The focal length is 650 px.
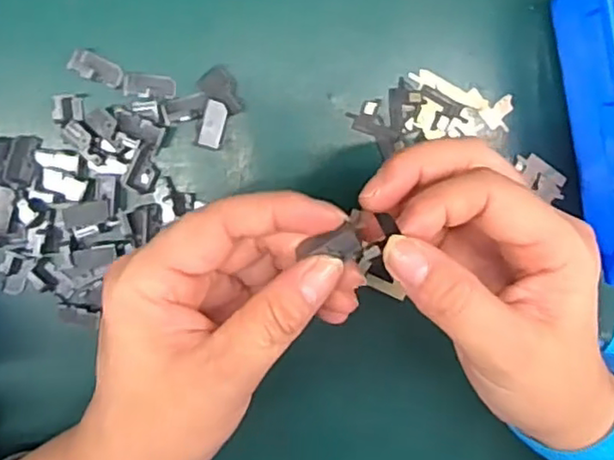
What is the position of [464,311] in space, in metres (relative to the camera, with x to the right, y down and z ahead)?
(0.050, 0.026, 0.205)

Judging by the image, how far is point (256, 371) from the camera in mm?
212

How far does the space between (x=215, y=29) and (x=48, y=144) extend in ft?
0.302

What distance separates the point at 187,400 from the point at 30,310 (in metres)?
0.135

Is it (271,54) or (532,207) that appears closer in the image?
(532,207)

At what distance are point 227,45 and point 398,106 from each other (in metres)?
0.083

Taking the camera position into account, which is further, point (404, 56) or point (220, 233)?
point (404, 56)

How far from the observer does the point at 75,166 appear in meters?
0.295

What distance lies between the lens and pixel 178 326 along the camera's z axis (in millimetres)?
216

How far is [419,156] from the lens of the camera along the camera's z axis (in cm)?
22.8

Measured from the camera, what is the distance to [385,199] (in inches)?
8.86

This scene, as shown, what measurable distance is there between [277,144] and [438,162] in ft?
0.319

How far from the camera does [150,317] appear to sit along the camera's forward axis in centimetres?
20.9

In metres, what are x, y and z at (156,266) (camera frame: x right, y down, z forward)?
(-0.047, 0.011, 0.210)

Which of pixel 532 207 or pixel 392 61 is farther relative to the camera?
pixel 392 61

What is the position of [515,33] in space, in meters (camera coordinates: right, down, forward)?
(0.099, -0.093, 0.303)

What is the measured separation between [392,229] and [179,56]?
0.147 metres

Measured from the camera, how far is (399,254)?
210 millimetres

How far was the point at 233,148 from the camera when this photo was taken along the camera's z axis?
303 mm

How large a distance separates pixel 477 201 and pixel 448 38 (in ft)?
0.392

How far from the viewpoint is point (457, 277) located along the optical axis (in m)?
0.206
